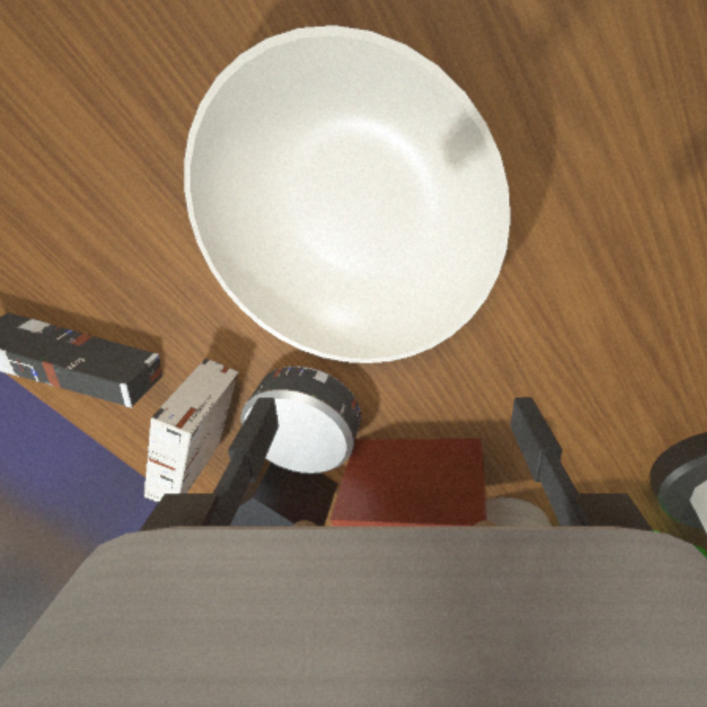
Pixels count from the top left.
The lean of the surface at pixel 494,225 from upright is 31 degrees.
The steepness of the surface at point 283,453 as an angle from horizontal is 0 degrees.
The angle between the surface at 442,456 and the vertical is 0 degrees.
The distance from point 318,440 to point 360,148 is 7.6 in.
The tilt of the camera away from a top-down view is 39 degrees.
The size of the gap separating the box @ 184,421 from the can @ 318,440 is 0.7 in.
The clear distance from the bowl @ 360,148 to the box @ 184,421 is 3.3 in.
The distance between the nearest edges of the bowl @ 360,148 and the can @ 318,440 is 1.5 in.
